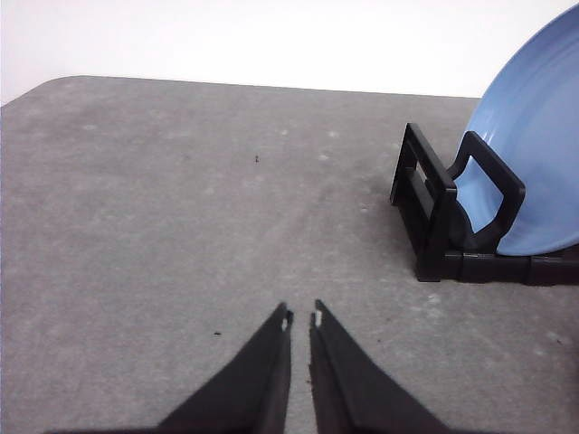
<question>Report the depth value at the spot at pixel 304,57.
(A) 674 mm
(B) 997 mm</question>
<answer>A</answer>
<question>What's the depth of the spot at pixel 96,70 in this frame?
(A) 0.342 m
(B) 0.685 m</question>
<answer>B</answer>
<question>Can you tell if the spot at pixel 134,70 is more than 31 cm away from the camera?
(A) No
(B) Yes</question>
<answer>B</answer>
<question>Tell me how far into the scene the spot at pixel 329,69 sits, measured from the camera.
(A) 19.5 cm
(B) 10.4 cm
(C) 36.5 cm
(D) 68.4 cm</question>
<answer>D</answer>
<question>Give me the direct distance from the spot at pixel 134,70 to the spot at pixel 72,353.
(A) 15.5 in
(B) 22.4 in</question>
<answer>B</answer>
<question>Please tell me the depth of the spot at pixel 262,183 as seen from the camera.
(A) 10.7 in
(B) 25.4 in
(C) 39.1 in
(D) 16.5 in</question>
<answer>D</answer>
